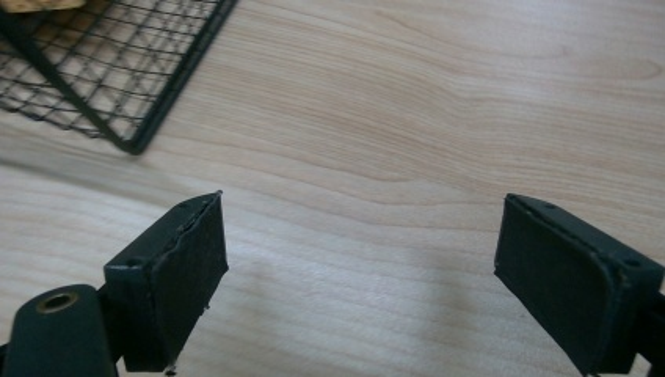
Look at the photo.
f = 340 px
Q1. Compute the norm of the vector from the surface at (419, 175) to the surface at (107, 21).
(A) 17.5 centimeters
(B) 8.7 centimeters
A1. (A)

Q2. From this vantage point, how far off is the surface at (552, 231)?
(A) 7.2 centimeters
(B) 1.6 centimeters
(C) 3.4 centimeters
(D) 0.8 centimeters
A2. (A)

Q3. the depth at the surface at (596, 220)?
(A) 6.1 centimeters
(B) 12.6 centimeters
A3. (B)

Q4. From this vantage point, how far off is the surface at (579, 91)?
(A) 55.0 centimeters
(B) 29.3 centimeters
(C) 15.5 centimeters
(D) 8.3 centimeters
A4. (C)

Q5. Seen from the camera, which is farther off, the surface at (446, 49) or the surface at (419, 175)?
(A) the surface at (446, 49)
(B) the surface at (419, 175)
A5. (A)

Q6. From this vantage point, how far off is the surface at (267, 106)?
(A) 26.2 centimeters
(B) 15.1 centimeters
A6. (B)

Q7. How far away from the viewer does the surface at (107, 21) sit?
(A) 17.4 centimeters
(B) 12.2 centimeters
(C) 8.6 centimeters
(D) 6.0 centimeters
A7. (A)

